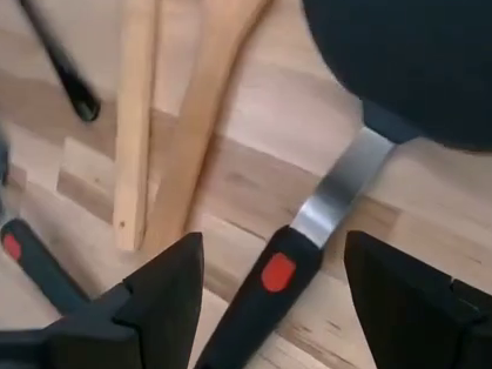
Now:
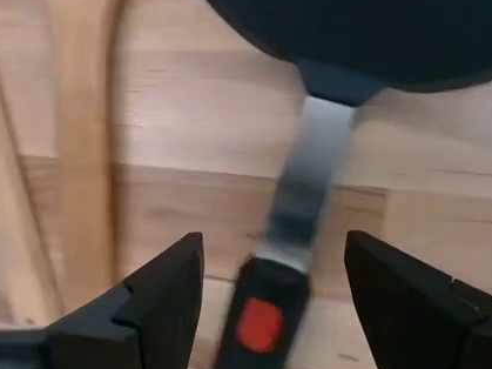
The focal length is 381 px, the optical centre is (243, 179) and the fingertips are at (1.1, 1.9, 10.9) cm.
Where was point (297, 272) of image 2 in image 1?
[315, 245]
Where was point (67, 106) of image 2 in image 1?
[197, 83]
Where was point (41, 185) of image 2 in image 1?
[160, 132]
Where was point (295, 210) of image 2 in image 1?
[327, 203]
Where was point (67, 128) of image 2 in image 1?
[192, 98]
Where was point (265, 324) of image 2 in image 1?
[282, 274]
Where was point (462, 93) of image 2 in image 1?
[478, 157]
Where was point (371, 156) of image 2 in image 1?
[397, 183]
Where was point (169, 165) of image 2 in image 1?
[252, 145]
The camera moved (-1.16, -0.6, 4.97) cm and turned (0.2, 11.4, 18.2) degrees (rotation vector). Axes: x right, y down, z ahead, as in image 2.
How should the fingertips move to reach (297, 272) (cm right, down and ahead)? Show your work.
Same point in image 1: (315, 245)
Lens distortion: small
Corrected for the turn = (315, 245) rotated by (-0.2, -11.4, -18.2) degrees = (256, 231)
Disparity in x = 256 - 297 = -41 px
Pixels from centre = 256 - 243 = 13 px
Depth = (focal length · move right - pixels from centre · move ahead) / disparity = (381 · (-1.16) - 13 · 4.97) / (-41) = (-441.96 - 64.61) / (-41) = -506.57 / (-41) = 12.4 cm
Right of the camera = (x - centre x) · depth / focal length = (297 - 243) · 12.4 / 381 = 1.8 cm
Down from the camera = (y - centre y) · depth / focal length = (272 - 179) · 12.4 / 381 = 3.0 cm
From the fingertips = (right, down, depth) - fingertips = (1.8, 3.0, 12.4) - (1.1, 1.9, 10.9) = (0.7, 1.1, 1.5) cm
Between the fingers? maybe
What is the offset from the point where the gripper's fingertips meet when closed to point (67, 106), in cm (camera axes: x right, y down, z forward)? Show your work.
Same point in image 1: (197, 83)
Lens distortion: small
Corrected for the turn = (197, 83) rotated by (-0.2, -11.4, -18.2) degrees = (89, 112)
Disparity in x = 89 - 67 = 22 px
Pixels from centre = 89 - 243 = -154 px
Depth = (focal length · move right - pixels from centre · move ahead) / disparity = (381 · (-1.16) - (-154) · 4.97) / 22 = (-441.96 - (-765.38)) / 22 = 323.42 / 22 = 14.7 cm
Right of the camera = (x - centre x) · depth / focal length = (67 - 243) · 14.7 / 381 = -6.8 cm
Down from the camera = (y - centre y) · depth / focal length = (106 - 179) · 14.7 / 381 = -2.8 cm
From the fingertips = (right, down, depth) - fingertips = (-6.8, -2.8, 14.7) - (1.1, 1.9, 10.9) = (-7.9, -4.7, 3.8) cm
Between the fingers? no
